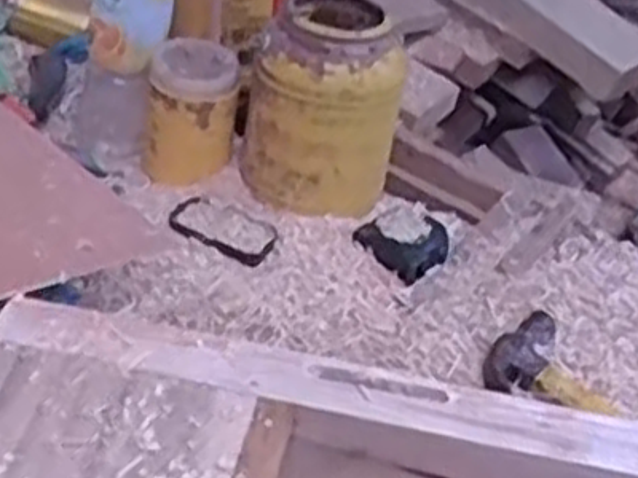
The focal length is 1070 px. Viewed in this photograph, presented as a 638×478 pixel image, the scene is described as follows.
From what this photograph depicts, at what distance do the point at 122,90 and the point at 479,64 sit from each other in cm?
50.6

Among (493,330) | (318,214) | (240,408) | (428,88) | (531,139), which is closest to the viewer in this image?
(240,408)

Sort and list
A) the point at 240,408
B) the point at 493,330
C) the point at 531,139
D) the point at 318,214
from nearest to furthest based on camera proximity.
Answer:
the point at 240,408
the point at 493,330
the point at 318,214
the point at 531,139

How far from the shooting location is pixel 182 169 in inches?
42.43

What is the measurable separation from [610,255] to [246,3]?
0.45 m

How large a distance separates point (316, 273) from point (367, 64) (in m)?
0.20

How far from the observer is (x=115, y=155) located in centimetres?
111.6

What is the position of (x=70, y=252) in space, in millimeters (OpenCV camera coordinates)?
(-196, 11, 843)

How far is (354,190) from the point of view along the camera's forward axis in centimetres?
105.5

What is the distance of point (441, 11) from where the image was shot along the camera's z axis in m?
1.38

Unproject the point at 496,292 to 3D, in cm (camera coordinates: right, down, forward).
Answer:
(16.5, 5.0, 100.2)

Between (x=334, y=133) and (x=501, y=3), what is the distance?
1.582 feet

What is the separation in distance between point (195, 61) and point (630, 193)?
99.5 centimetres

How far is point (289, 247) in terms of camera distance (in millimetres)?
1030

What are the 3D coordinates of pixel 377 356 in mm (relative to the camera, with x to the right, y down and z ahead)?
(51, 103, 947)

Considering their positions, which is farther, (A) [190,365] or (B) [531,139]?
(B) [531,139]

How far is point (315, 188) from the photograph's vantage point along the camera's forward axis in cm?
104.3

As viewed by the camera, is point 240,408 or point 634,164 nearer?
point 240,408

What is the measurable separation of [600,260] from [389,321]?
23.6 cm

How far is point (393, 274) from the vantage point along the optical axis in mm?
1036

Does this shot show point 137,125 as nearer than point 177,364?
No

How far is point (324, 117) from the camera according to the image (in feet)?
3.24

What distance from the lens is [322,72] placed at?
972 mm
